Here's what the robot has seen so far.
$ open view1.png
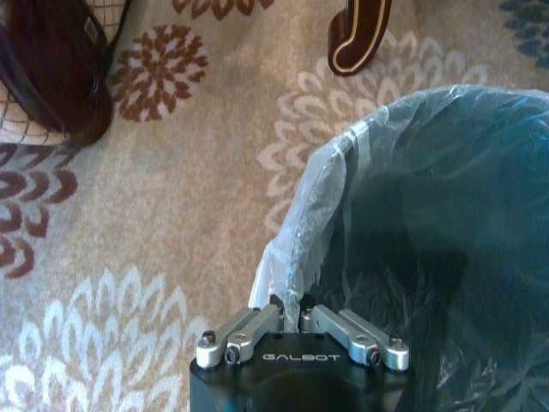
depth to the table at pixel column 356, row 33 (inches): 18.8
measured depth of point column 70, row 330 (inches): 16.6
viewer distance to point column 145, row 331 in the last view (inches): 16.2
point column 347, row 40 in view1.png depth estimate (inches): 19.3
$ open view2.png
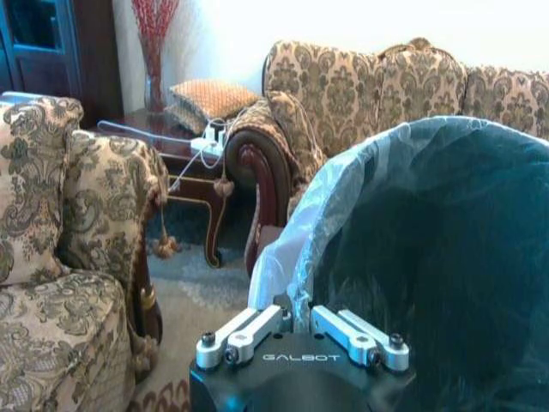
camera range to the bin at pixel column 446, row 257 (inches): 10.4
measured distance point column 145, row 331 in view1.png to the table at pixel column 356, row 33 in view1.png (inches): 19.8
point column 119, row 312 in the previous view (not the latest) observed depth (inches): 16.7
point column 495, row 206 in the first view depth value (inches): 9.1
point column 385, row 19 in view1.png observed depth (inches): 18.0
